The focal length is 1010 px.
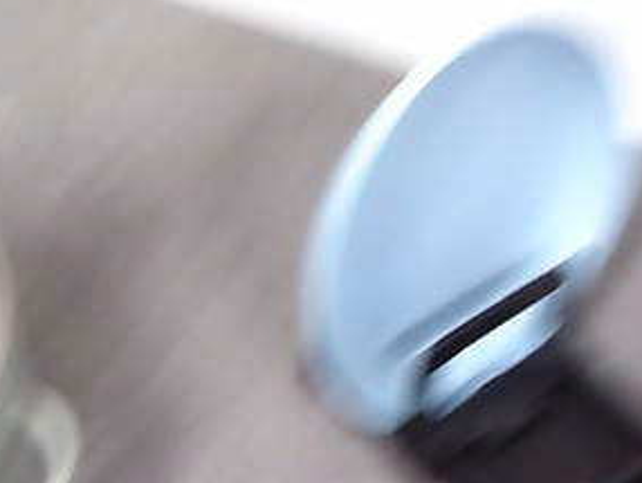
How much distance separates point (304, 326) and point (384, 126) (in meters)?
0.189

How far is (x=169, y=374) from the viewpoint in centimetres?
54.9

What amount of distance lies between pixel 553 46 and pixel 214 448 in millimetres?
253

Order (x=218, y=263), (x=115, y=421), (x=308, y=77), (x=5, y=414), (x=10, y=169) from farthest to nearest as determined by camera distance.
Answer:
(x=308, y=77) > (x=10, y=169) > (x=218, y=263) > (x=115, y=421) > (x=5, y=414)

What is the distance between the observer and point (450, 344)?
0.489 metres

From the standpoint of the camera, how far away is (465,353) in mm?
530

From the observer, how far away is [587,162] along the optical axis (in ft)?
1.761

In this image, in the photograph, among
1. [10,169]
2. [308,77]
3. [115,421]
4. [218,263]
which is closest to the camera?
[115,421]

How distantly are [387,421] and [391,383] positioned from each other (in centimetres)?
1.9

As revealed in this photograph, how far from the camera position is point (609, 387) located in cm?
56.2

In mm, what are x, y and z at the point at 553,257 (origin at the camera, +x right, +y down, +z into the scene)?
(119, 9, 548)

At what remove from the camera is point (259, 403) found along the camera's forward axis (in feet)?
1.779

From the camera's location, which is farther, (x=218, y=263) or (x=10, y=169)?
(x=10, y=169)

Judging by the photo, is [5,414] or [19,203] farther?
[19,203]

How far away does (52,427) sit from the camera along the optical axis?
377mm

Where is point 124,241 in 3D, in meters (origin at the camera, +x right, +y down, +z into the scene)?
(-0.121, 0.000, 0.617)

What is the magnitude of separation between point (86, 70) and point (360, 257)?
353mm

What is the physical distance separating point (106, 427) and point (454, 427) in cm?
17.8

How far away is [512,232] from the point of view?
540 millimetres

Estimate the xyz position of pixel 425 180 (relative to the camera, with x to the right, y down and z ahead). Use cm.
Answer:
(4.7, -2.8, 48.0)

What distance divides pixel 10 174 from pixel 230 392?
22.7 centimetres

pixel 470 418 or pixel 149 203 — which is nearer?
pixel 470 418

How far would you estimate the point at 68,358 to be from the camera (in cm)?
55.0
